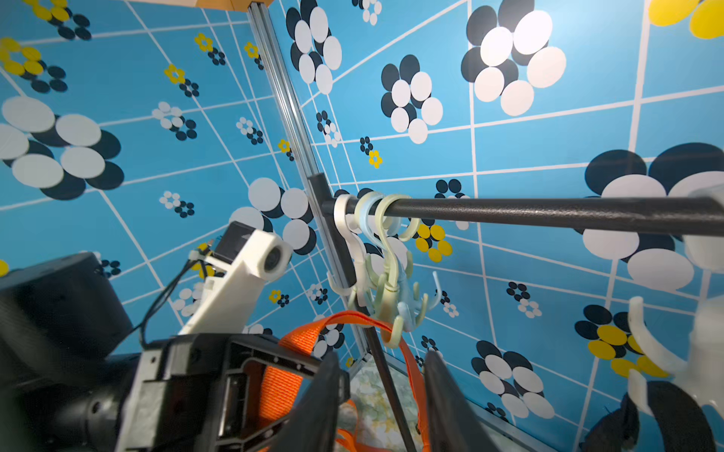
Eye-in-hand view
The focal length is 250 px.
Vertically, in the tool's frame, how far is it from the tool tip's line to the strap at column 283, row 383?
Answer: 7.5 cm down.
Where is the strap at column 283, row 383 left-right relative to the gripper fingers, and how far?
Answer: 6.2 cm left.
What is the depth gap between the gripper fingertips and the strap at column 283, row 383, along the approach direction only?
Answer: 4.1 cm.
